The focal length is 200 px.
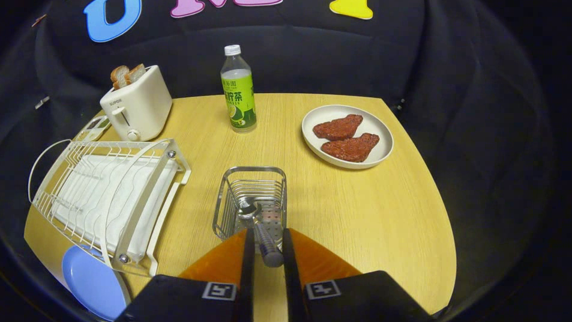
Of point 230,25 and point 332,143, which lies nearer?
point 332,143

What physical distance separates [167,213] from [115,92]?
0.336 m

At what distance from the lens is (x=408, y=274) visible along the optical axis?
0.198m

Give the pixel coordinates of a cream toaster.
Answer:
(138, 104)

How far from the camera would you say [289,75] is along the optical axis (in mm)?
601

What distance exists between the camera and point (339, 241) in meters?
0.249

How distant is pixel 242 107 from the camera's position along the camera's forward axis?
0.371 meters

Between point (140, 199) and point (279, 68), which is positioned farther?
point (279, 68)

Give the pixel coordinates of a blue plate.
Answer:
(89, 284)

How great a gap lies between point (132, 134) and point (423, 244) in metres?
0.630

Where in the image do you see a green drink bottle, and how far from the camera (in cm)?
(239, 93), 34.3 cm

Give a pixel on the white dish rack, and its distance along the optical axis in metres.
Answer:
(108, 195), 0.268 metres

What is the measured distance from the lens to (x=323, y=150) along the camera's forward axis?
0.360m

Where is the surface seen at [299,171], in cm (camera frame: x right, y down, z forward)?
(2.3, 2.1, 34.5)

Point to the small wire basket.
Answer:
(225, 203)

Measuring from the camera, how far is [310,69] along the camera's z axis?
0.590 meters

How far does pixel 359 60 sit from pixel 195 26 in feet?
1.841

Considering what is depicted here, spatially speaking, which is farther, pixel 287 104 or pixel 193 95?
pixel 193 95

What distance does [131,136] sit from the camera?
0.351 meters

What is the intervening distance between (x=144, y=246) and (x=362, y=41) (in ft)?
2.730

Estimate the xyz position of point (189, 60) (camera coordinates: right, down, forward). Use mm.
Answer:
(-308, -373, 505)

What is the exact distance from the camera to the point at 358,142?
37.3 centimetres
